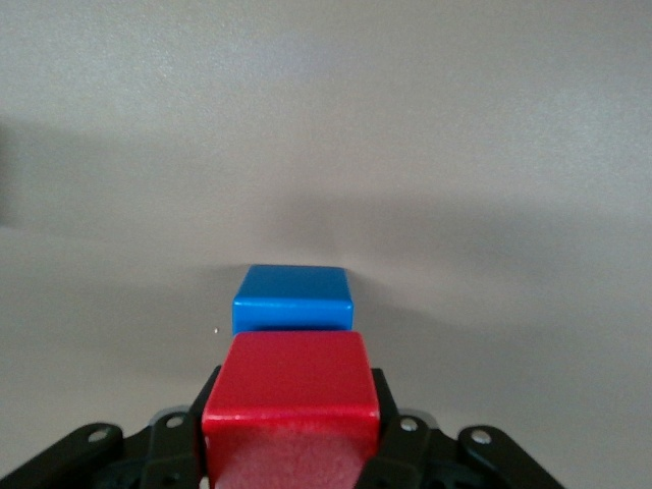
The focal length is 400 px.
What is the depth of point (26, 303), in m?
0.204
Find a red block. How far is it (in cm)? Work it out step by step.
Location: (290, 420)
Endpoints: (205, 410), (378, 410)
Size in pixels = 378 − 205 = 173 px
True size ≈ 4.9 cm
Depth = focal length × true size / size in pixels = 400 × 4.9 / 173 = 11.3 cm
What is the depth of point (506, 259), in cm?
20.3
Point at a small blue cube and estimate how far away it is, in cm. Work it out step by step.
Location: (281, 297)
Endpoints: (233, 299), (350, 295)
Size in pixels = √((350 − 233)² + (299 − 295)²) = 117 px
True size ≈ 4.8 cm
Depth = focal length × true size / size in pixels = 400 × 4.8 / 117 = 16.4 cm
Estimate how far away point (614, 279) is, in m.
0.207
